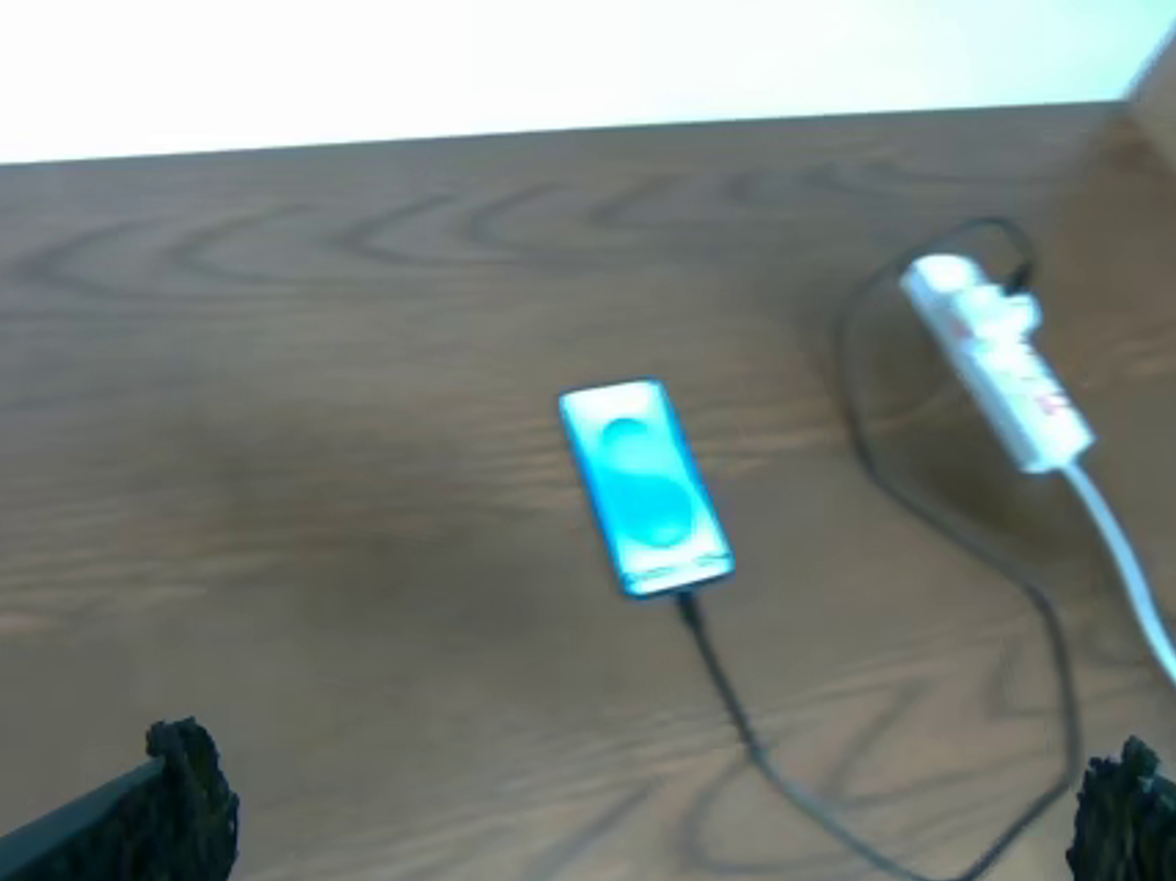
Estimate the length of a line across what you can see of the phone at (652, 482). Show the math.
Actual size ≈ 7.5 cm
Edge pixels: (594, 503), (695, 467)
Size in the image = √((695 − 594)² + (503 − 467)²) = 107 px
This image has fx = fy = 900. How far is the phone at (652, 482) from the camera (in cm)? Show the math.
Distance from the camera = focal length × actual size / size in the image = 900 × 7.5 / 107 = 63.1 cm
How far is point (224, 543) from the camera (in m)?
0.517
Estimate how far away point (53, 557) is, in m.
0.489
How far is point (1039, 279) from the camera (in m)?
0.822
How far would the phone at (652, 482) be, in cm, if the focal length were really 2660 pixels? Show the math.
Distance from the camera = focal length × actual size / size in the image = 2660 × 7.5 / 107 = 186.4 cm
